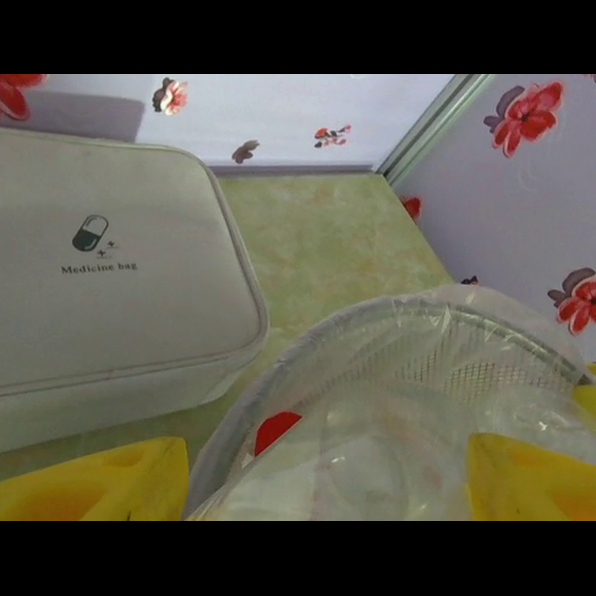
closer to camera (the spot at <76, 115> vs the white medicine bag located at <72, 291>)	The white medicine bag located at <72, 291>.
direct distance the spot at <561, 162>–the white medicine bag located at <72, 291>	62.9 cm.
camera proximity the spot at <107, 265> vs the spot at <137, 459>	The spot at <137, 459>.
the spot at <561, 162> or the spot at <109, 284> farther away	The spot at <561, 162>.
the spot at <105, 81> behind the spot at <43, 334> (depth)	13.2 cm.
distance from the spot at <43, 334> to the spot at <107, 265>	7.0 cm.
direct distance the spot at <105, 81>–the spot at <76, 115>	4.5 cm.
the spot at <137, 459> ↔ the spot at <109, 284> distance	29.7 cm.
